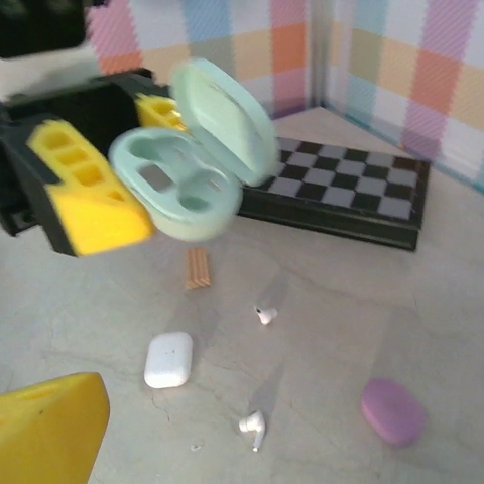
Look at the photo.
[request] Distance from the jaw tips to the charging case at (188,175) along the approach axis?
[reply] around 91mm
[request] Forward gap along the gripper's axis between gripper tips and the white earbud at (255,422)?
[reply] around 179mm
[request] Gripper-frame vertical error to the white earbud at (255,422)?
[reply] 229mm down
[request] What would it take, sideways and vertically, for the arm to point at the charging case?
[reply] 48mm to the left, 25mm up
